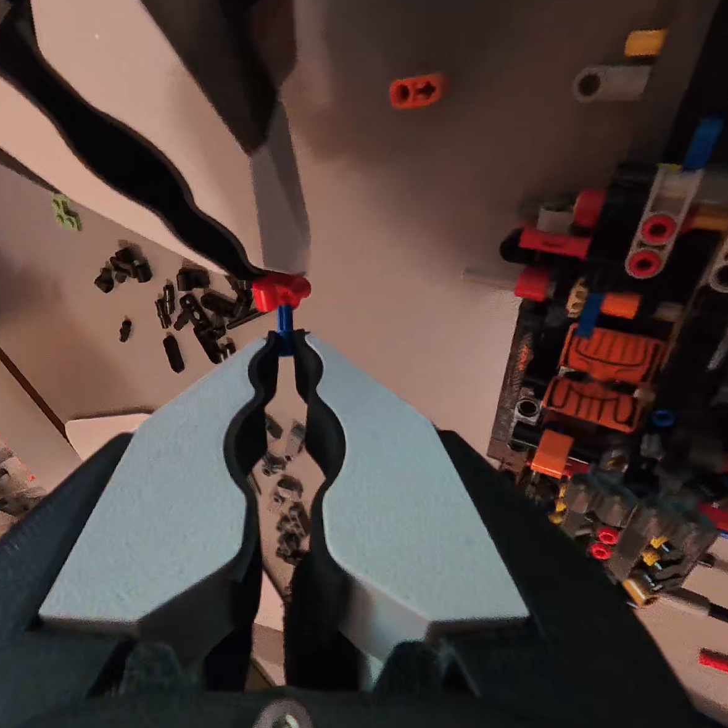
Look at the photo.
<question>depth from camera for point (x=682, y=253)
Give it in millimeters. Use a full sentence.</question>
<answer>From the viewpoint of this photo, point (x=682, y=253) is 136 millimeters away.</answer>
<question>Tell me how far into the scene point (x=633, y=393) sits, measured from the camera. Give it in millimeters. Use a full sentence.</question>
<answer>Relative to the camera, point (x=633, y=393) sits at a depth of 167 millimeters.</answer>
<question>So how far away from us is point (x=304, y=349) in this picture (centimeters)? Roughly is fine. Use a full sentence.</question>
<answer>Looking through the camera, point (x=304, y=349) is about 12 centimeters away.</answer>
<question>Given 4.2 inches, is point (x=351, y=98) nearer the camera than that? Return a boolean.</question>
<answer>false</answer>
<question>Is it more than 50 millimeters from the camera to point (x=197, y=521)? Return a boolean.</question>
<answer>true</answer>
